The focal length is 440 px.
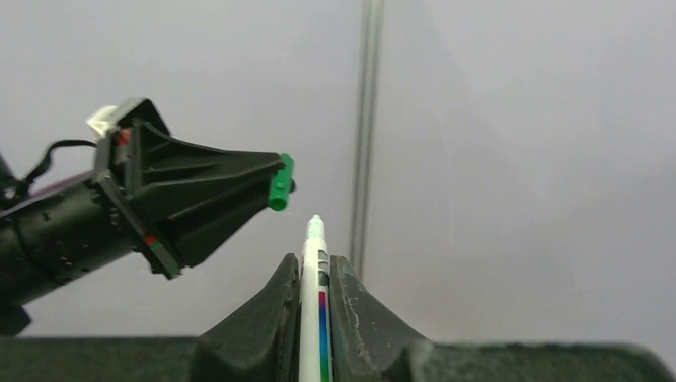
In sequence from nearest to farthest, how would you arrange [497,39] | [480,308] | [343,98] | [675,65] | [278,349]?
[278,349], [675,65], [497,39], [480,308], [343,98]

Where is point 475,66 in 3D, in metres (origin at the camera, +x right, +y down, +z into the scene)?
(0.243, -0.220, 0.796)

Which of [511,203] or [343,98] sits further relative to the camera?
[343,98]

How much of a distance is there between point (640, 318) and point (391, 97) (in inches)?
22.77

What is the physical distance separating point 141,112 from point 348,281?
28.0cm

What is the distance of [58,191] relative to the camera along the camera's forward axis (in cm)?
26.1

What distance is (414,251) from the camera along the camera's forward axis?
3.013 feet

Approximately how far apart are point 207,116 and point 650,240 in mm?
693

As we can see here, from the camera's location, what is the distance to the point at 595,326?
0.682m

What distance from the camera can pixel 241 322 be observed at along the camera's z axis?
8.6cm

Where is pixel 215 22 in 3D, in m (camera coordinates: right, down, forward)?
(-0.203, -0.277, 0.725)

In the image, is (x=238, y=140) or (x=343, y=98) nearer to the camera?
(x=238, y=140)

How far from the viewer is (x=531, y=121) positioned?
0.733 metres

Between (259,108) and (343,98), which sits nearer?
(259,108)

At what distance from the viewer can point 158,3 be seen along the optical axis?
0.664m

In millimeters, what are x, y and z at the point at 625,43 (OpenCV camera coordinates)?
(401, -206, 635)

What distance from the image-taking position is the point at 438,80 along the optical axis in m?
0.850

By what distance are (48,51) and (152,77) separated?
0.141m

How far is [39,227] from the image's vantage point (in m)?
0.249

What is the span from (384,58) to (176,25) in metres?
0.431

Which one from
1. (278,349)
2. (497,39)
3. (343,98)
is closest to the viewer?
(278,349)

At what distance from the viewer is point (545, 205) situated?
0.724 meters

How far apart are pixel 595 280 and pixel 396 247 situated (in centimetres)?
38.2
